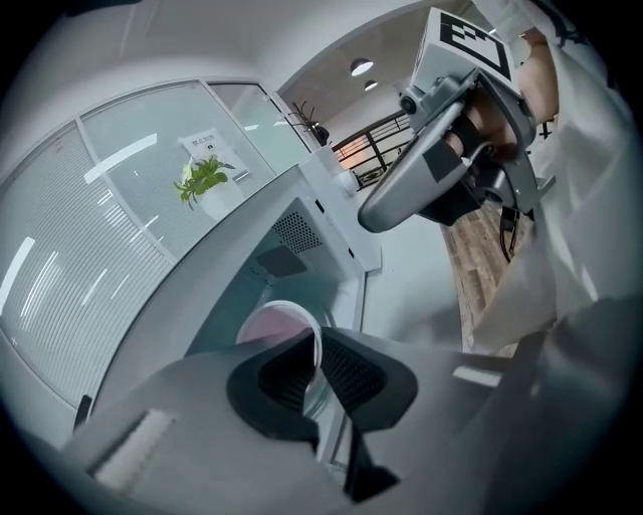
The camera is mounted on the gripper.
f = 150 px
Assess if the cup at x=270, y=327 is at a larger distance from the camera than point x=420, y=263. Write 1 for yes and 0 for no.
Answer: 0
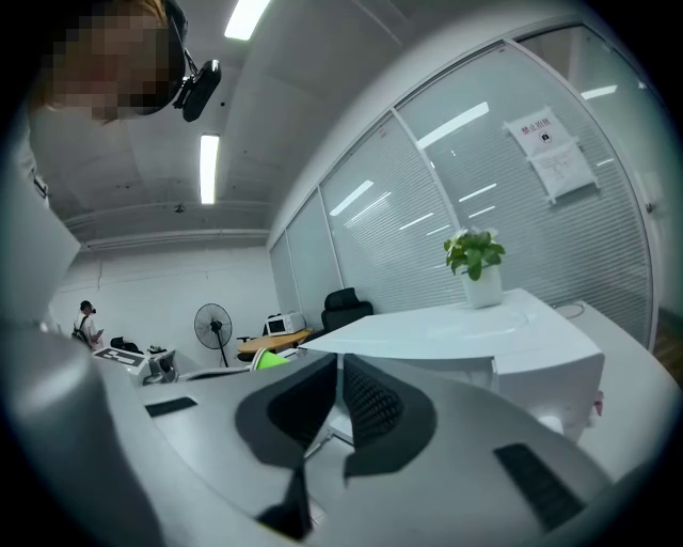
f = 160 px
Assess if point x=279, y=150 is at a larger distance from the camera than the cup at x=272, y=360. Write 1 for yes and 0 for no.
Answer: 1
